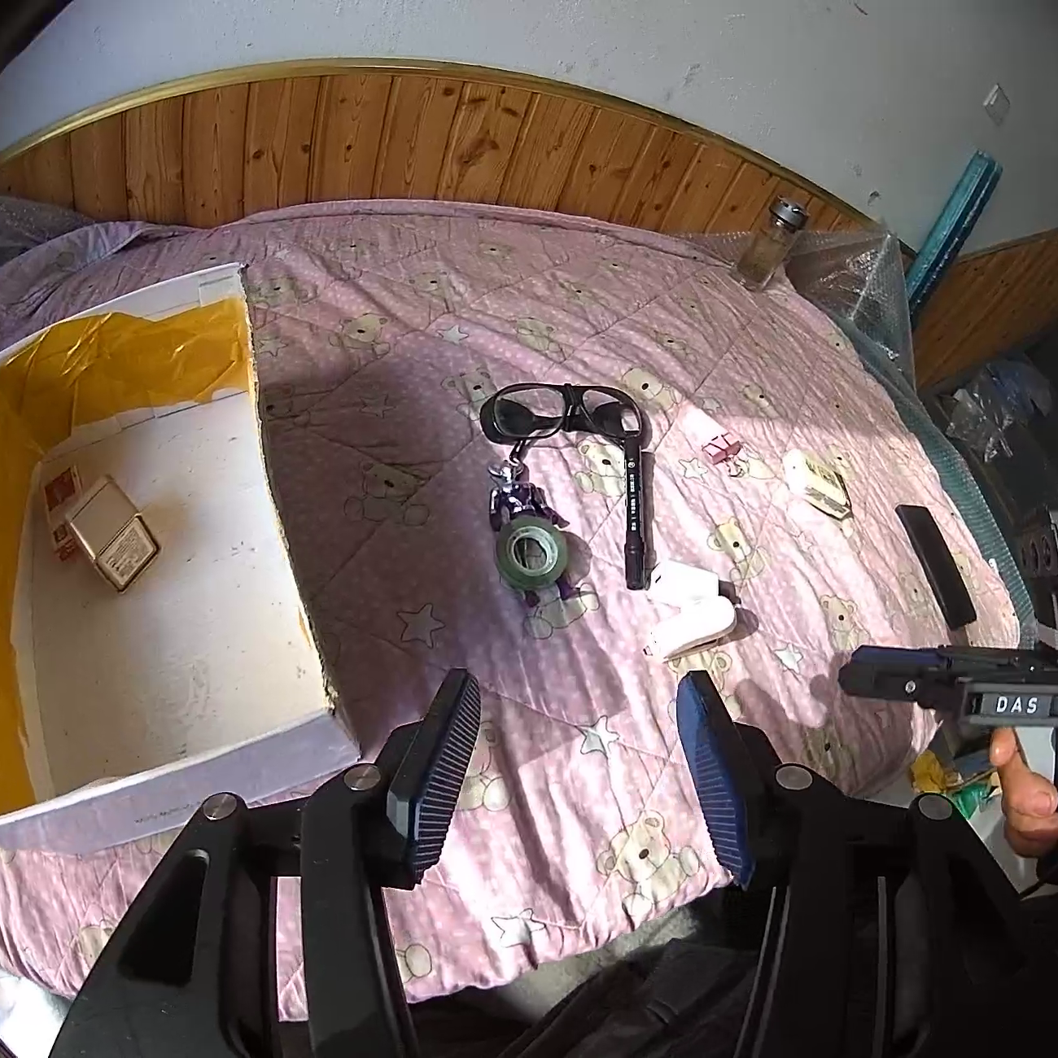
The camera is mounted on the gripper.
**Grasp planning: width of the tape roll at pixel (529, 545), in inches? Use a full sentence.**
A grasp on the tape roll at pixel (529, 545) requires a jaw opening of about 1.9 in.

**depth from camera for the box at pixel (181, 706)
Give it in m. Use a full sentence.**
Seen from the camera, the box at pixel (181, 706) lies at a depth of 0.211 m.

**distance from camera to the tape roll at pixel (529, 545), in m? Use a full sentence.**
The tape roll at pixel (529, 545) is at a depth of 0.346 m.

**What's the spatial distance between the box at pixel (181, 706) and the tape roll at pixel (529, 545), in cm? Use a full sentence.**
The tape roll at pixel (529, 545) lies at a distance from the box at pixel (181, 706) of about 25.5 cm.

